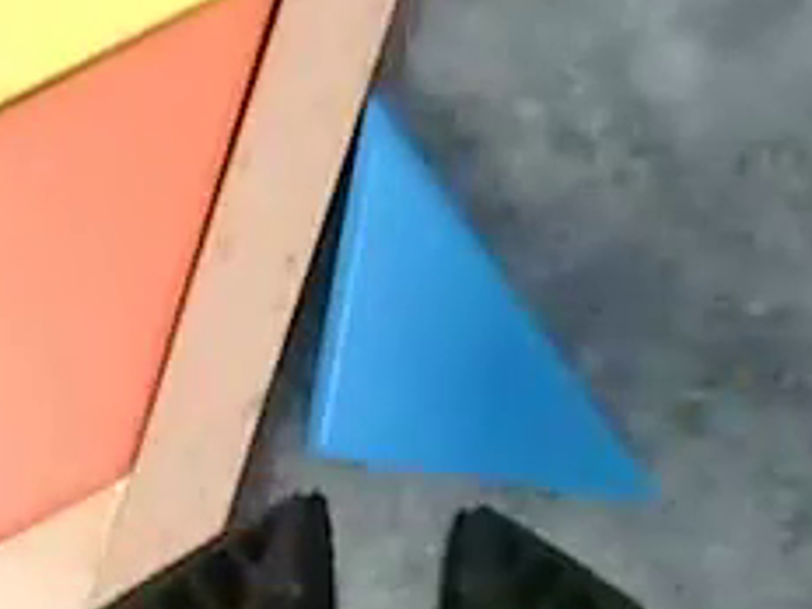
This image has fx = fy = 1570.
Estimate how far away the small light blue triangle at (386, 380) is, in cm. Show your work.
Real size ≈ 2.4 cm
Edges: (308, 435), (514, 291)
Apparent size = √((514 - 308)² + (435 - 291)²) = 251 px
Depth = focal length · real size / apparent size = 1570 · 2.4 / 251 = 15.0 cm
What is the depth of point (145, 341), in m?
0.14
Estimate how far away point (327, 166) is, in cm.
14.4
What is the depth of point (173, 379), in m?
0.15
